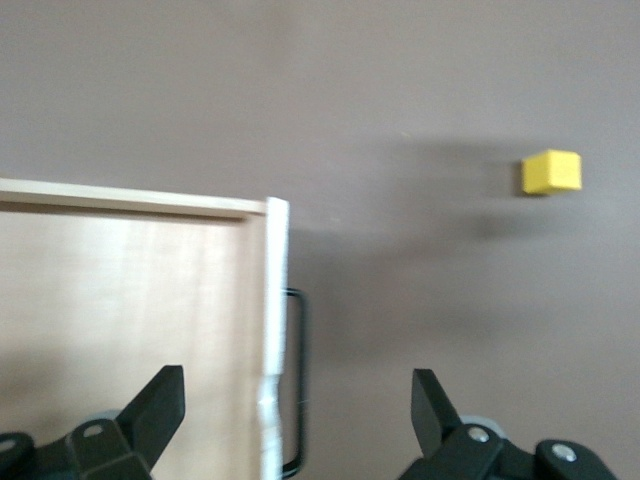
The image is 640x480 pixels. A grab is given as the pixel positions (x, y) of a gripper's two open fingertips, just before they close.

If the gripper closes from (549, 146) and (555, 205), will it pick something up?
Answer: Yes

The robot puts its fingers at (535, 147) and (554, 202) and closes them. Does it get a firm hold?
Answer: Yes

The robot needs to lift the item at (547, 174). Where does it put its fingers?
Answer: [[541, 144], [551, 206]]

